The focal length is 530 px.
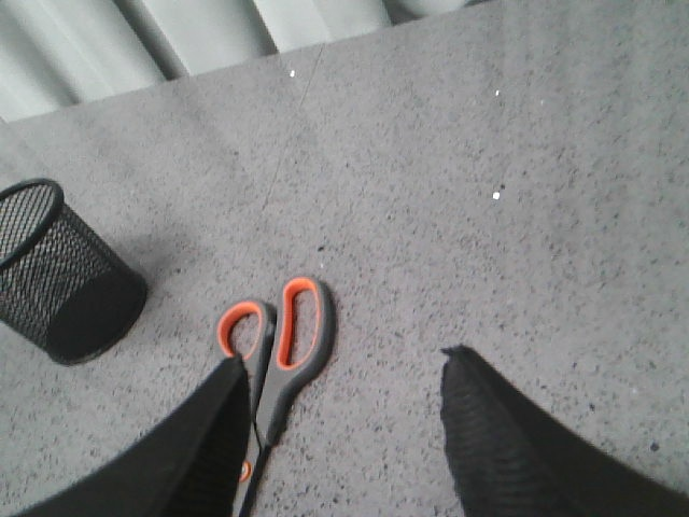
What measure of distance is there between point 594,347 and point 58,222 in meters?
0.308

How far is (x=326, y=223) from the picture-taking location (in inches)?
14.80

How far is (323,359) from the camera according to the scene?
0.966 ft

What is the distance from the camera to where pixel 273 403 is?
0.284 metres

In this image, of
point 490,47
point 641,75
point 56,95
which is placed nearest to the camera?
point 641,75

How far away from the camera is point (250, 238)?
39.4 cm

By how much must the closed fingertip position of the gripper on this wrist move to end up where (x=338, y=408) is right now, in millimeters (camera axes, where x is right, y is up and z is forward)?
(-6, -53, 159)

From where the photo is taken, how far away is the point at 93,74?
65.8cm

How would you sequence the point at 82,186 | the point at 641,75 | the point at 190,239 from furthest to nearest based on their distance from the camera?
the point at 82,186, the point at 190,239, the point at 641,75

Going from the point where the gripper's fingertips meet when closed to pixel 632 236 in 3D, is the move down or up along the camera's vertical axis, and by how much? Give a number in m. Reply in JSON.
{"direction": "up", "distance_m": 0.038}

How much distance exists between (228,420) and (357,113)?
39.3 cm

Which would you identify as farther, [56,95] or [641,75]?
[56,95]

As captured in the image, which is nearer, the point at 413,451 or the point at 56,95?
the point at 413,451

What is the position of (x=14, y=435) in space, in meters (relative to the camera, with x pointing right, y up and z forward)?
(-0.216, -0.121, 0.343)

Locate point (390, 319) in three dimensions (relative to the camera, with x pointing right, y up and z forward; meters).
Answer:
(0.024, -0.041, 0.302)

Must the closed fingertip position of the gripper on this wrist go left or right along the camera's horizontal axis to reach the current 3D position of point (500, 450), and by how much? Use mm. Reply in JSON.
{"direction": "right", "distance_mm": 22}

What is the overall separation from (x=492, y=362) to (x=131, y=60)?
1.856ft

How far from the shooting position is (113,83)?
0.654 metres

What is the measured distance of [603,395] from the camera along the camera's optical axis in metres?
0.235

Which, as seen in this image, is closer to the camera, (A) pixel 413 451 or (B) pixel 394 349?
(A) pixel 413 451

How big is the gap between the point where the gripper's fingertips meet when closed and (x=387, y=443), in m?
0.152

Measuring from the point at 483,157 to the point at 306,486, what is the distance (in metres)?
0.237

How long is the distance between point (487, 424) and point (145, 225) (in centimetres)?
42.0

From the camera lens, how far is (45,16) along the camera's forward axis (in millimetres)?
606

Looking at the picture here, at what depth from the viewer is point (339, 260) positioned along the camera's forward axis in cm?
34.8

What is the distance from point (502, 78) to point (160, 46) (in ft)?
1.360

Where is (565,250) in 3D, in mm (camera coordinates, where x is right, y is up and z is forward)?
(119, -2, 291)
